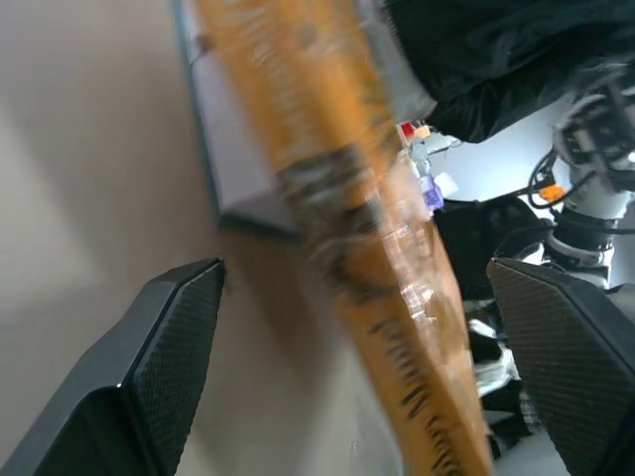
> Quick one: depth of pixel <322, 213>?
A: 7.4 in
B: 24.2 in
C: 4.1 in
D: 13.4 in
C
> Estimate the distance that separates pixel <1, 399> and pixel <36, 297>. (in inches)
0.7 in
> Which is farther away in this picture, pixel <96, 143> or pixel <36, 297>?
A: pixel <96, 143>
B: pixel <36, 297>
A
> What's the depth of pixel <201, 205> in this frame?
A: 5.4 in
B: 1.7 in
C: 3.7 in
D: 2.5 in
A
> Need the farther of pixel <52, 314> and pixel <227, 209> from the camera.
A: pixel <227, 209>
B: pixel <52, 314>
A
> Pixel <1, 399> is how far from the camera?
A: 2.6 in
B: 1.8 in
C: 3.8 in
A
